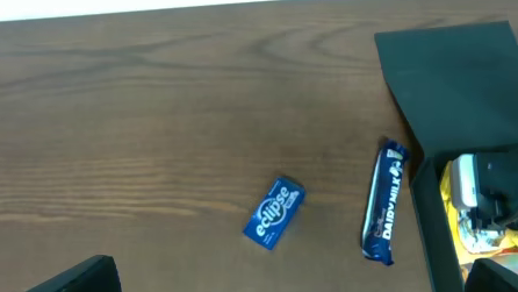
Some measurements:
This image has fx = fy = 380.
Guess the length of the small blue Eclipse pack. (Unit: inches) Tell me briefly.
3.2 inches.
Compared to 4 inches, is the small blue Eclipse pack wider? True or false?
False.
Tell me how far into the scene the small blue Eclipse pack sits, measured from the camera. (Unit: inches) Tell me briefly.
It's roughly 16.8 inches from the lens.
